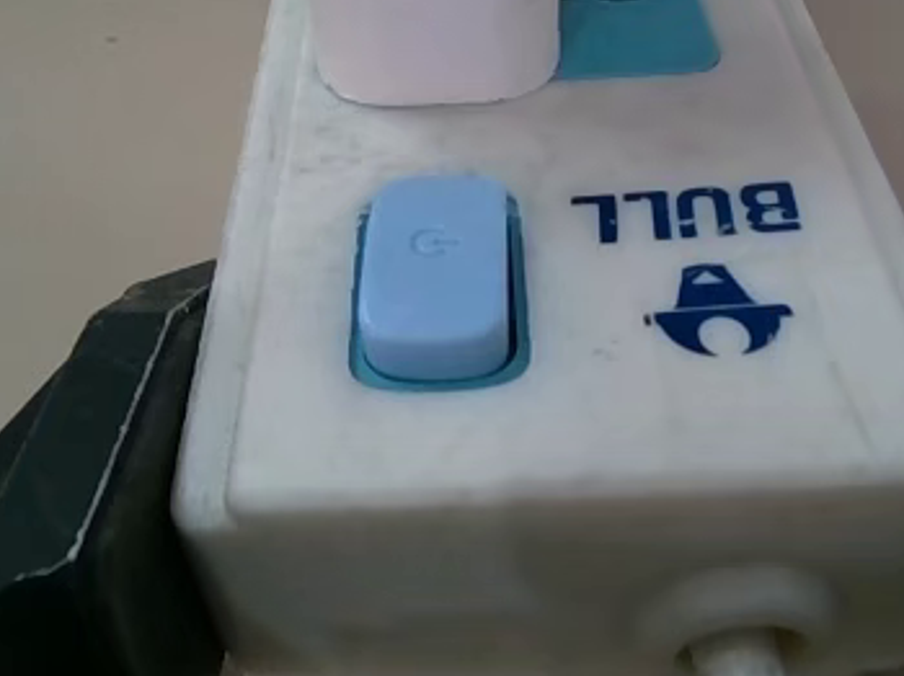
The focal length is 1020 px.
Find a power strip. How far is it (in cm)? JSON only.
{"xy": [747, 434], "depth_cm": 6.6}
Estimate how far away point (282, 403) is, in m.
0.07
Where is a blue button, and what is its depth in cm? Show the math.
Pixel: (430, 313)
Edge pixels: (360, 278), (510, 278)
Apparent span = 510 - 360 = 150 px
True span ≈ 1.1 cm
Depth = focal length * true span / apparent span = 1020 * 1.1 / 150 = 7.5 cm
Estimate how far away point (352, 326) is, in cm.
7.4
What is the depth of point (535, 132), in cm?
8.7
